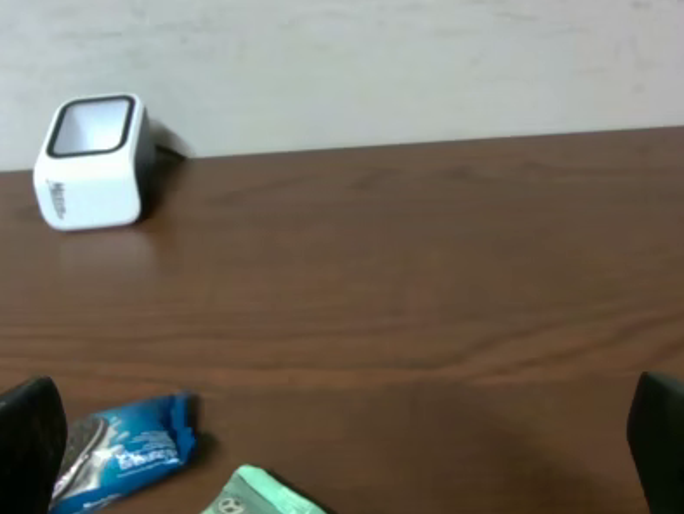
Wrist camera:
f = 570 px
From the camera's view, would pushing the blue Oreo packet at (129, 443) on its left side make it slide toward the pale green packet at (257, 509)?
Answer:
Yes.
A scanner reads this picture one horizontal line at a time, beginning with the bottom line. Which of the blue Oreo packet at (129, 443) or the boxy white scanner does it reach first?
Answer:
The blue Oreo packet.
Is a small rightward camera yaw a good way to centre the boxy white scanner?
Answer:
No.
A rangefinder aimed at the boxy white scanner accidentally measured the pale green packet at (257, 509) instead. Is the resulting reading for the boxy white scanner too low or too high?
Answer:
Too low.
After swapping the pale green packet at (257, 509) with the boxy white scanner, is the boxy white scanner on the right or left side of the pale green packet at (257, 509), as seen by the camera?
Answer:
Right.
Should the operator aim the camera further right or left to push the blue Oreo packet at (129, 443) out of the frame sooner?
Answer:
Right.
